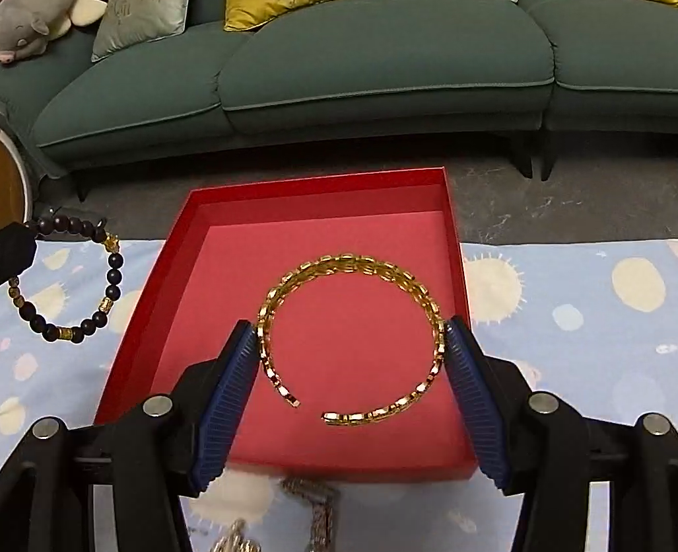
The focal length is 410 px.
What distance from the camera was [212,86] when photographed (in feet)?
2.586

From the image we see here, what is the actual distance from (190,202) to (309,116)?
1.624 feet

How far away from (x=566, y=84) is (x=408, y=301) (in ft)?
2.067

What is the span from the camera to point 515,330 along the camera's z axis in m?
0.272

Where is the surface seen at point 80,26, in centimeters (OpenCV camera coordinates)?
(-93.4, -83.7, 101.5)

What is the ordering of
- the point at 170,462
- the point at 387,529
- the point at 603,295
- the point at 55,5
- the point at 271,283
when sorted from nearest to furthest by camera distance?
the point at 170,462 → the point at 387,529 → the point at 603,295 → the point at 271,283 → the point at 55,5

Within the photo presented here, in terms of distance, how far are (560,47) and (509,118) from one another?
193mm

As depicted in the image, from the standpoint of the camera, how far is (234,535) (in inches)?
8.38

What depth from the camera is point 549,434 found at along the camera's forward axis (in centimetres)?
6.8

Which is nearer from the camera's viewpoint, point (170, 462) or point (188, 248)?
point (170, 462)

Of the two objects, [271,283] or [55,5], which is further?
[55,5]

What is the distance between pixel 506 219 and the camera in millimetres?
847

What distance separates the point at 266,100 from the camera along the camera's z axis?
0.770 m

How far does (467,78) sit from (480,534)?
72.0cm

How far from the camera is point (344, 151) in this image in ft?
3.642

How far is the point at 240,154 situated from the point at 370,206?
3.153ft

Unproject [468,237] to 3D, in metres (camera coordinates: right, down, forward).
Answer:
(0.277, -0.078, 0.837)

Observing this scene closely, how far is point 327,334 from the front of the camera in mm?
304

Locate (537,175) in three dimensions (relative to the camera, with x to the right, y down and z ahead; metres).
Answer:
(0.497, -0.239, 0.908)

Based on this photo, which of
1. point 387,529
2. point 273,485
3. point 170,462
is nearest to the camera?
point 170,462

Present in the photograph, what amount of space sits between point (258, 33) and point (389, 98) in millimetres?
413

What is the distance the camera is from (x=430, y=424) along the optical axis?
24.6 cm

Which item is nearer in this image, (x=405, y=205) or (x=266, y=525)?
(x=266, y=525)
